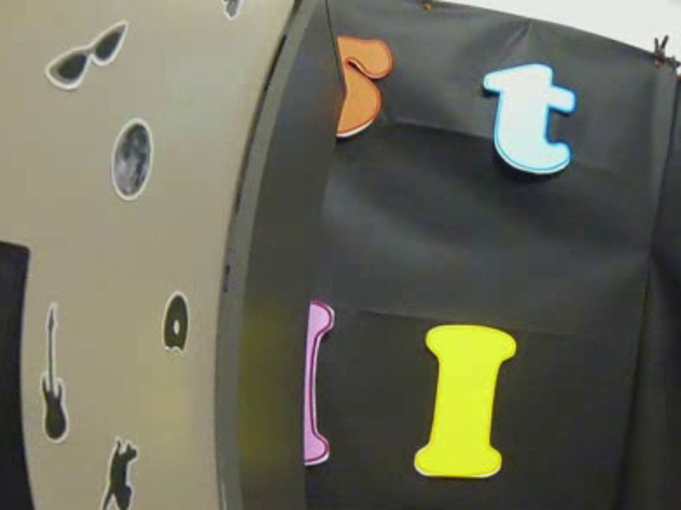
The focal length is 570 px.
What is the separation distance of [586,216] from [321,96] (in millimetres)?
670

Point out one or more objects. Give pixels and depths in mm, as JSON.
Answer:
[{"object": "swung-out door", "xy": [138, 453], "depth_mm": 306}]

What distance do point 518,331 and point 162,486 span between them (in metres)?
0.837

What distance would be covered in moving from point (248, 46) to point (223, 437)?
0.365 m

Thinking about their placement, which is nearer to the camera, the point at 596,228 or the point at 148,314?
the point at 148,314

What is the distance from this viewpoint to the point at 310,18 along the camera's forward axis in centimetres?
53.0

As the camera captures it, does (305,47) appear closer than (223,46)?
No

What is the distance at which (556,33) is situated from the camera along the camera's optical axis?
1147 mm

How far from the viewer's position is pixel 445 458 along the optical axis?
3.213 feet

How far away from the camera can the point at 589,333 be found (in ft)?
3.373

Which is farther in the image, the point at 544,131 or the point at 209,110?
the point at 544,131

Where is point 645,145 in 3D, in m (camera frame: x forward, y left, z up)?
(1.086, -0.641, 0.303)

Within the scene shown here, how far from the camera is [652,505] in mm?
840

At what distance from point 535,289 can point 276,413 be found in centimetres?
65.3

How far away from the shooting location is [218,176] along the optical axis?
44.5cm

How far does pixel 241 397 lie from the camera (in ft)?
1.553

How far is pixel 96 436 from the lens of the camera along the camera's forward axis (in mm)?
261

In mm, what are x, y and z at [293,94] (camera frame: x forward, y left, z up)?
(539, 57, 178)
